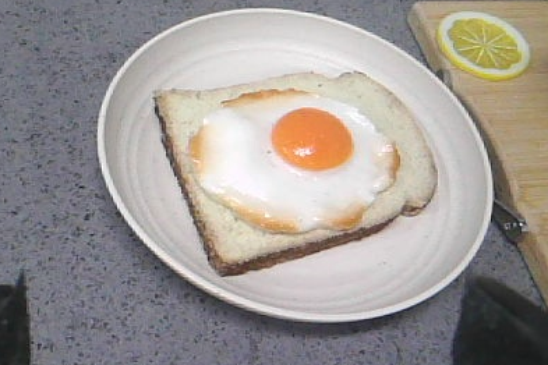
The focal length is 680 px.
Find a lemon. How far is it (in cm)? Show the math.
Pixel: (478, 42)
Edges: (438, 25), (529, 64)
Apparent size = sqrt((529 - 438)^2 + (64 - 25)^2) = 99 px
Physical size ≈ 6.0 cm
Distance from the camera = focal length * physical size / apparent size = 680 * 6.0 / 99 = 41.2 cm
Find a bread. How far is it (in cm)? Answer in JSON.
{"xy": [236, 245], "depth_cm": 30.8}
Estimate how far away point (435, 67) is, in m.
0.42
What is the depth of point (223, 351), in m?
0.29
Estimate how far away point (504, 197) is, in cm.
36.2
